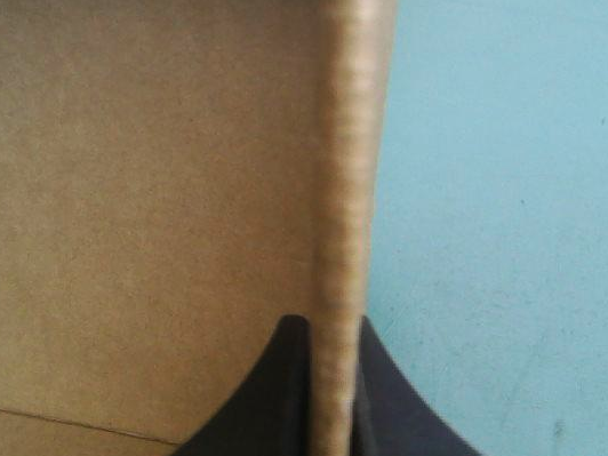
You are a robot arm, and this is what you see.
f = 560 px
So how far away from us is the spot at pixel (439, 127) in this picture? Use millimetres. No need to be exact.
405 millimeters.
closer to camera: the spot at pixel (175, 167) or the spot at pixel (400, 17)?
The spot at pixel (175, 167).
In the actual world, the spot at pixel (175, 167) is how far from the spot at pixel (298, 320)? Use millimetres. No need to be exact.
66 millimeters.
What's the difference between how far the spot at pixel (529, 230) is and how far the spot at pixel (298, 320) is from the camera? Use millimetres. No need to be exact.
260 millimeters.
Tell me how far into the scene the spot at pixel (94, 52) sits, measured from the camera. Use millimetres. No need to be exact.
153 millimeters.
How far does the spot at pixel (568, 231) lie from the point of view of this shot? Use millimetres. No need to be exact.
373 millimeters.
